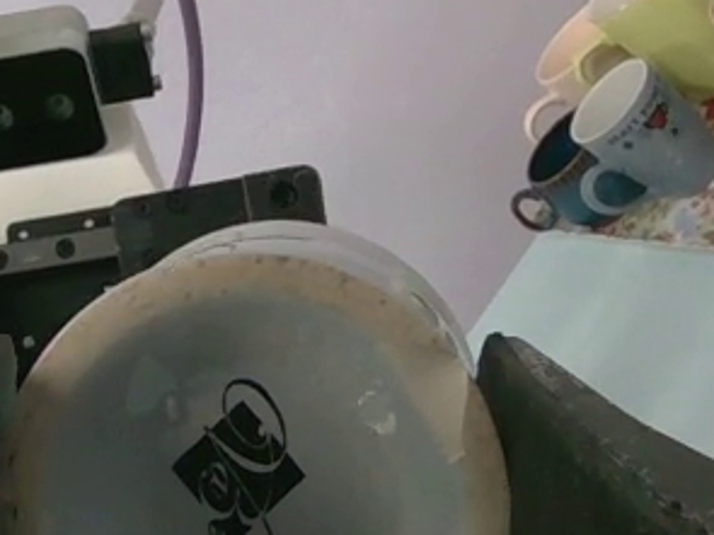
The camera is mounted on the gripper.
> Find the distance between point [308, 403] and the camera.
12.2 cm
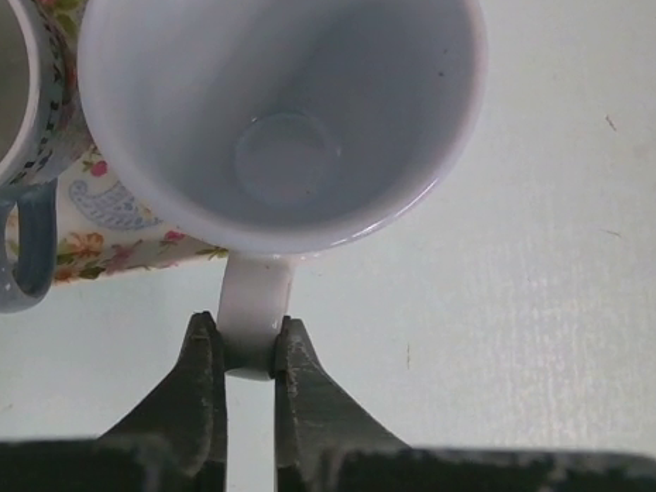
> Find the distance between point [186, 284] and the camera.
23.3 cm
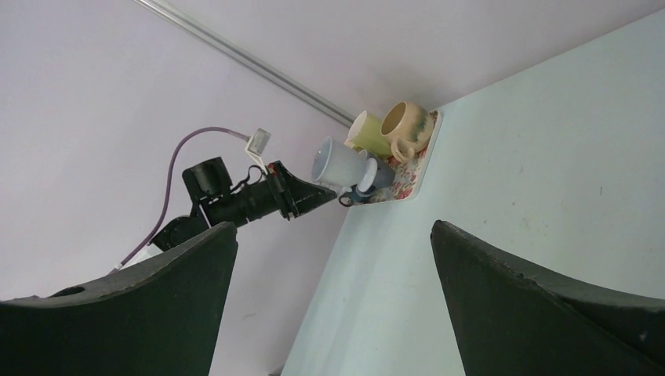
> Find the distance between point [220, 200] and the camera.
53.9 cm
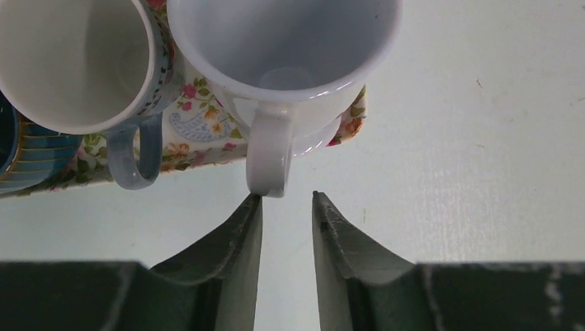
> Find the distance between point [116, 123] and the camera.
14.8 cm
